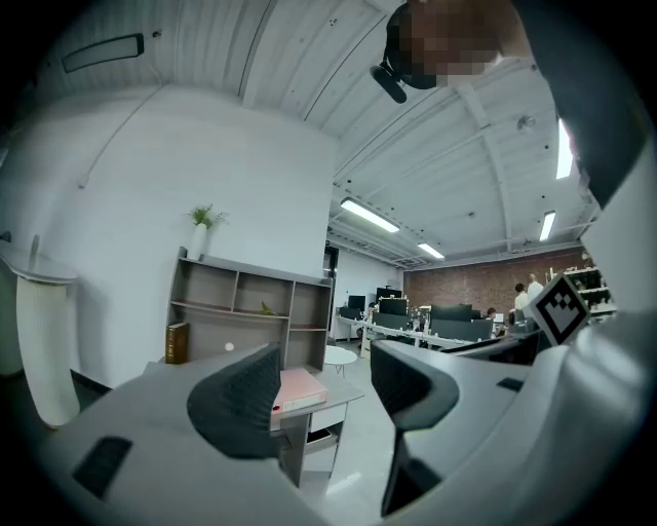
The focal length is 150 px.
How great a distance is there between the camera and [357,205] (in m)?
1.992

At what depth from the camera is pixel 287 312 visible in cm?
84.3

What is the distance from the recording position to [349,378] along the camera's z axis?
206.4 cm

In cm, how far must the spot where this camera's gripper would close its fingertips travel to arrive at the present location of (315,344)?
100.7

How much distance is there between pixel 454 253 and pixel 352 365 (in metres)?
4.263

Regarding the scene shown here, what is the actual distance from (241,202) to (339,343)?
384.9cm

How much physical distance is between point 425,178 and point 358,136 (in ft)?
3.601

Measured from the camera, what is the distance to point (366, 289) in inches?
179.01

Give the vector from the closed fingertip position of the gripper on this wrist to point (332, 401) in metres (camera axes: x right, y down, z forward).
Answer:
(0.018, 0.550, 0.451)

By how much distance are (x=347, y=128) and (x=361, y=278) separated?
148.61 inches

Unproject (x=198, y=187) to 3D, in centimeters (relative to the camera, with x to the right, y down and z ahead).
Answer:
(-79.0, -48.7, 73.6)

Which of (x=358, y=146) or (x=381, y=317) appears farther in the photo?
(x=381, y=317)

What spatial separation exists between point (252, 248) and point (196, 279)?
0.366 m

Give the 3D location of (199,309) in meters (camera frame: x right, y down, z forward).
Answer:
(-0.681, 0.236, 0.681)

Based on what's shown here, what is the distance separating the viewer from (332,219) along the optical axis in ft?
9.636

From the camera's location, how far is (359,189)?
2.249 meters

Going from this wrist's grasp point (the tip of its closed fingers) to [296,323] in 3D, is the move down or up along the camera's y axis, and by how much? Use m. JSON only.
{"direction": "down", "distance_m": 0.317}

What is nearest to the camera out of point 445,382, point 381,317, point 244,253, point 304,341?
point 445,382

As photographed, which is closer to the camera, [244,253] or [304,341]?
[244,253]

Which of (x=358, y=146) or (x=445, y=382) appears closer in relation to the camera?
(x=445, y=382)

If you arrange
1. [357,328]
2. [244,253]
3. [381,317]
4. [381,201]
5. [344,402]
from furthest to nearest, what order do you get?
[357,328]
[381,317]
[381,201]
[244,253]
[344,402]

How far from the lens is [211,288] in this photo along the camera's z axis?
0.734 meters

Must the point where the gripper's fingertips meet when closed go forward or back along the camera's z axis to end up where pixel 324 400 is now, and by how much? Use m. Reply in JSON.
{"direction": "forward", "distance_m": 0.439}

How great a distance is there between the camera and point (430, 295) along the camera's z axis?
173.22 inches

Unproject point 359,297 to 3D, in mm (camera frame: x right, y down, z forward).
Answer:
(796, 748, 3585)

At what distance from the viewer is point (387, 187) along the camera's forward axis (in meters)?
2.105

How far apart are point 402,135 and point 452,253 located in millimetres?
4125
